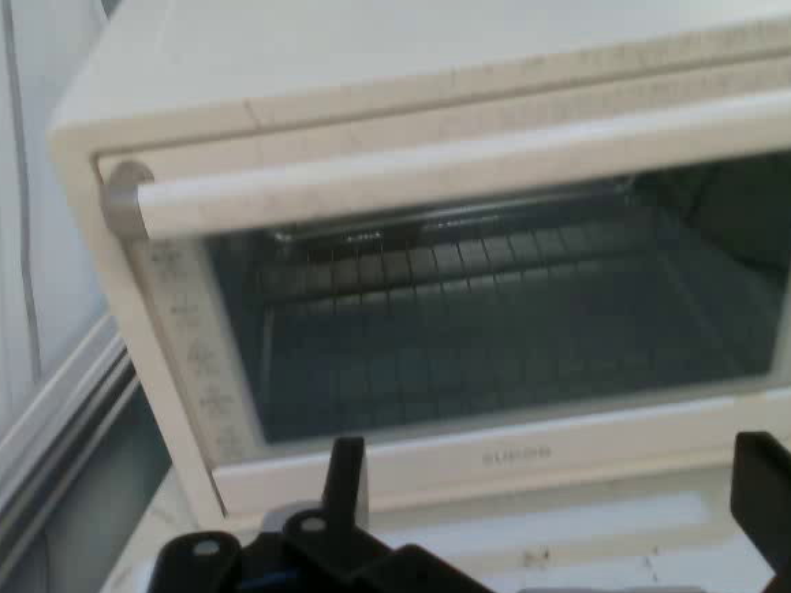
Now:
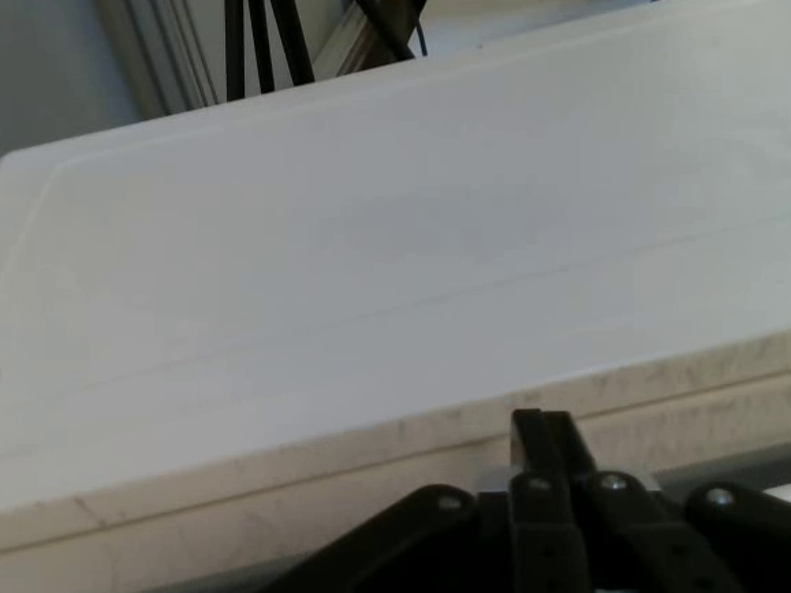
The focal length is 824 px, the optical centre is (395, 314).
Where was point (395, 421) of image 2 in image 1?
[450, 70]
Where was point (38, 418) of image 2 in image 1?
[212, 74]
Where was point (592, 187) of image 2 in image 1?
out of view
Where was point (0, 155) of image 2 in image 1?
[106, 10]
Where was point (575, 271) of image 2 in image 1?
[576, 9]
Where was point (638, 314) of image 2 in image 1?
[614, 25]
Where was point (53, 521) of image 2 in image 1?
[229, 118]
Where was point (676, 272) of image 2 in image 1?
[643, 8]
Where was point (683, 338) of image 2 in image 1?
[640, 33]
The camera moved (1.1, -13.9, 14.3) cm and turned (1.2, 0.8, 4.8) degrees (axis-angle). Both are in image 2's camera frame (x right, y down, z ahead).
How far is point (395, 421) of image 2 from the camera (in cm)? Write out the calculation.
Same point in image 1: (450, 70)
Lens distortion: small
Corrected for the turn = (450, 70) rotated by (-1.2, -0.8, -4.8) degrees = (418, 86)
Disparity in y = 86 - 421 = -335 px
Pixels from centre = 86 - 314 = -228 px
Depth = (focal length × move down - pixels from centre × move ahead) / disparity = (824 × (-13.9) - (-228) × 14.3) / (-335) = (-11453.6 - (-3260.4)) / (-335) = -8193.2 / (-335) = 24.5 cm
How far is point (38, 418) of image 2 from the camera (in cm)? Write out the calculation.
Same point in image 1: (212, 74)
Lens distortion: small
Corrected for the turn = (212, 74) rotated by (-1.2, -0.8, -4.8) degrees = (182, 108)
Disparity in y = 108 - 418 = -310 px
Pixels from centre = 108 - 314 = -206 px
Depth = (focal length × move down - pixels from centre × move ahead) / disparity = (824 × (-13.9) - (-206) × 14.3) / (-310) = (-11453.6 - (-2945.8)) / (-310) = -8507.8 / (-310) = 27.4 cm
